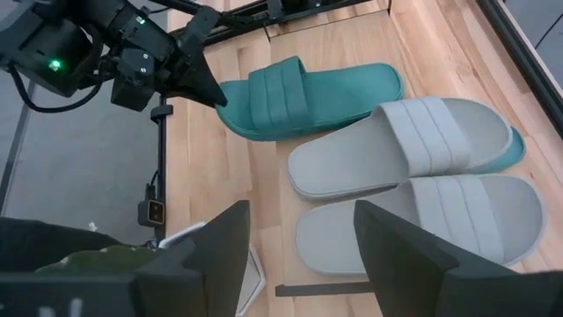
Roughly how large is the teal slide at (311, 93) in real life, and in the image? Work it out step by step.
Actual span ≈ 25.1 cm
Endpoints: (218, 114), (397, 74)
Span in pixels = √((397 - 218)² + (114 - 74)²) = 183 px
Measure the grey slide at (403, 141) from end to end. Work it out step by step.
Actual span ≈ 25.5 cm
Endpoints: (288, 163), (507, 123)
Span in pixels = √((507 - 288)² + (163 - 123)²) = 223 px
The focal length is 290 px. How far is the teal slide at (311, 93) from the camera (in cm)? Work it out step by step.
Depth = focal length × actual span / span in pixels = 290 × 25.1 / 183 = 39.8 cm
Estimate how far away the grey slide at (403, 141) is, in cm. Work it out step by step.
Depth = focal length × actual span / span in pixels = 290 × 25.5 / 223 = 33.2 cm
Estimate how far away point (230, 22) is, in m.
0.694
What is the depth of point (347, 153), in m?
0.360
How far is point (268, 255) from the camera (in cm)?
50.7
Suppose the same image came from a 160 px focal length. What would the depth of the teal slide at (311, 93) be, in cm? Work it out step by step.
Depth = focal length × actual span / span in pixels = 160 × 25.1 / 183 = 21.9 cm
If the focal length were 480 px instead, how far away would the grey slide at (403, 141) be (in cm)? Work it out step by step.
Depth = focal length × actual span / span in pixels = 480 × 25.5 / 223 = 54.9 cm
